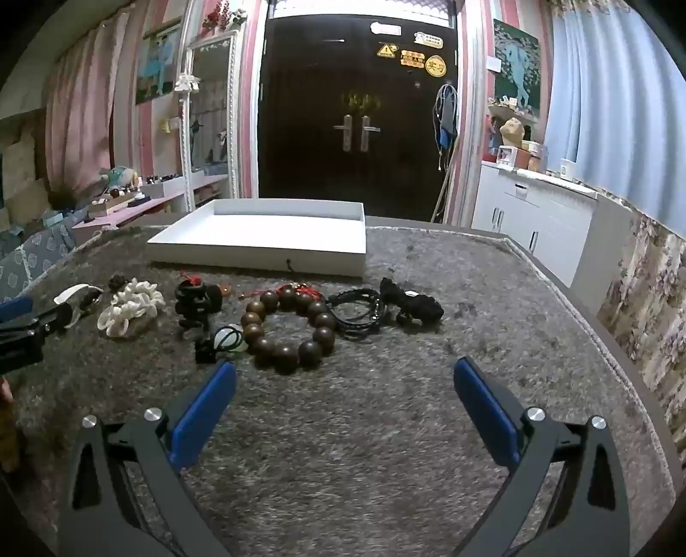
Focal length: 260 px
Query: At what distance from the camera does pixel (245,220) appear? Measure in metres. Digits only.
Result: 0.496
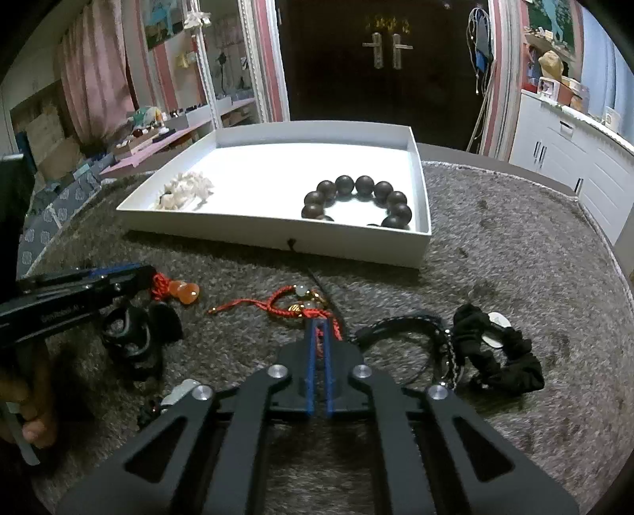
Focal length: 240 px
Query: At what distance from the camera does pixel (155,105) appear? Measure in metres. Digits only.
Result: 1.376
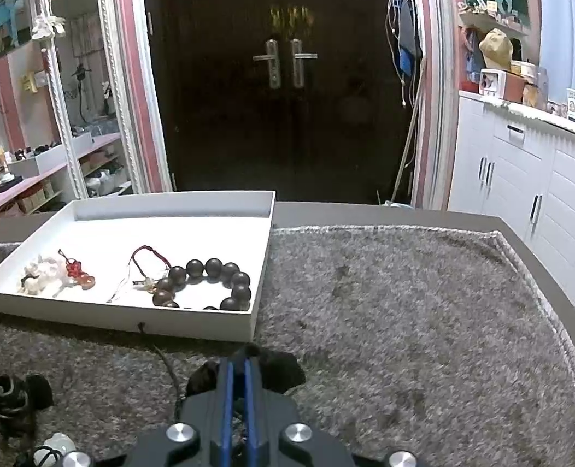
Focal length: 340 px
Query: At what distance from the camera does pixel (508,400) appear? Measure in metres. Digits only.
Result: 0.198
